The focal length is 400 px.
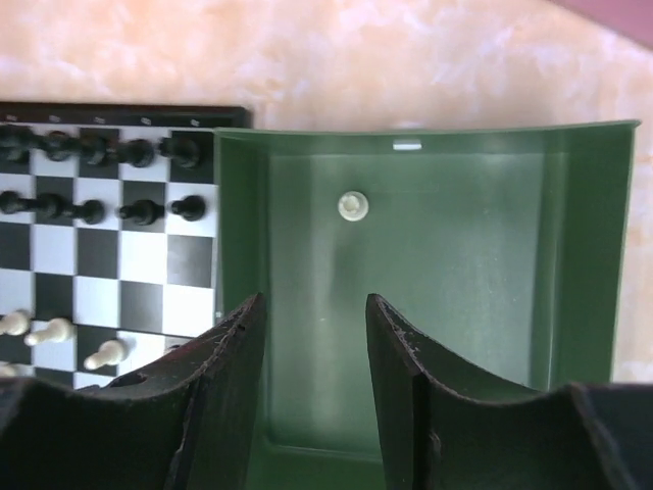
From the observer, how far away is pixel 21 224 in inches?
10.23

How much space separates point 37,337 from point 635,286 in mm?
355

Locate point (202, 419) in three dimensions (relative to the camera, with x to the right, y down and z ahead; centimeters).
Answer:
(-2.0, 2.8, 6.6)

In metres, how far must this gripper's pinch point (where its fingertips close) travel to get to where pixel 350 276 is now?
0.098

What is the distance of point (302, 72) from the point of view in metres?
0.242

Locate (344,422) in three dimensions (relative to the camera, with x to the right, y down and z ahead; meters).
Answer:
(0.011, 0.110, 0.252)

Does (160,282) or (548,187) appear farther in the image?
(160,282)

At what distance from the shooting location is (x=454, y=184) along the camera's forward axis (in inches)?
9.14

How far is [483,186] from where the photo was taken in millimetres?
230

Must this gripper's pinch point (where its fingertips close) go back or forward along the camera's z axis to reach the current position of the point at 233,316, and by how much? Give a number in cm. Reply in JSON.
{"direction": "back", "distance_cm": 3.4}

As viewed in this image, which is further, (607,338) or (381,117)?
(381,117)

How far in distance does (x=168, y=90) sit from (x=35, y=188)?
108mm

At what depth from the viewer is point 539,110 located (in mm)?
223

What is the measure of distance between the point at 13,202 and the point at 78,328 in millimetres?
91

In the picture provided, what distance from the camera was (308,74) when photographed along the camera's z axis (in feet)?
0.791

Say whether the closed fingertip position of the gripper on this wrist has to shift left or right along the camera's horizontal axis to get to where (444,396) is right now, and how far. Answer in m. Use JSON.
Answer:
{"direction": "right", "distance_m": 0.021}

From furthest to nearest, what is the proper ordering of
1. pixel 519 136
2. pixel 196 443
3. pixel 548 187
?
1. pixel 548 187
2. pixel 519 136
3. pixel 196 443

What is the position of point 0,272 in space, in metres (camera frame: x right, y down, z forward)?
(-0.218, 0.016, 0.265)

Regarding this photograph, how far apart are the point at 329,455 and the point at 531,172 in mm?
212

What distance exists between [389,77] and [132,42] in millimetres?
168

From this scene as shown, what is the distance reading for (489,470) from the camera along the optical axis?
49 mm

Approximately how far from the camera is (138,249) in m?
0.249

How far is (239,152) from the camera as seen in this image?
0.214 metres

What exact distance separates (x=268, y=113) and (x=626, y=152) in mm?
186

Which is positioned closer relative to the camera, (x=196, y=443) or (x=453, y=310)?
(x=196, y=443)

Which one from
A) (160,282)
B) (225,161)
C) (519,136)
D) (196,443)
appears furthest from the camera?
(160,282)

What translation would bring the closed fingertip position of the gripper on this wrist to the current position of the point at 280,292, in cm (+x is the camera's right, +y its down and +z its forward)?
(-2.6, 0.8, 10.4)
